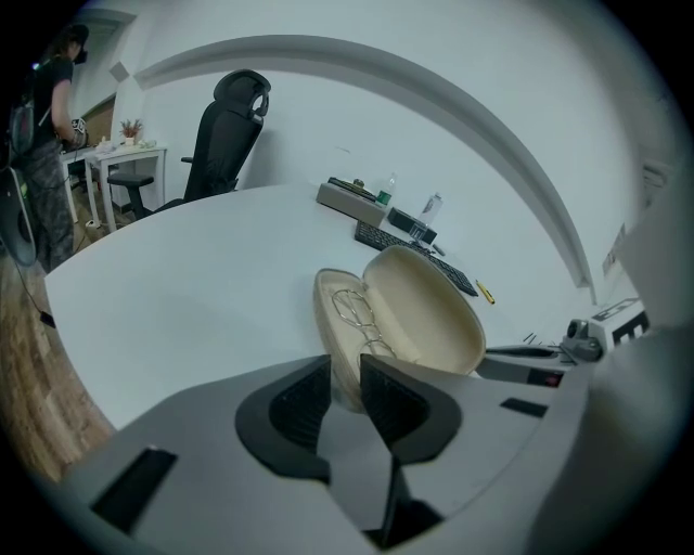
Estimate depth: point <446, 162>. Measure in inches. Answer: 26in.
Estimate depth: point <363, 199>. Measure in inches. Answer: 22in.
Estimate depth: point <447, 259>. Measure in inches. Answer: 28in.
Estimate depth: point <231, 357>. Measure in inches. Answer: 4in.
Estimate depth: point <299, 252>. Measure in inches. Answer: 10in.
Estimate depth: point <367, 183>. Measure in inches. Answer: 31in.
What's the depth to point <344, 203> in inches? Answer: 21in.
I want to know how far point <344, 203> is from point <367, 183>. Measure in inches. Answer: 15in.
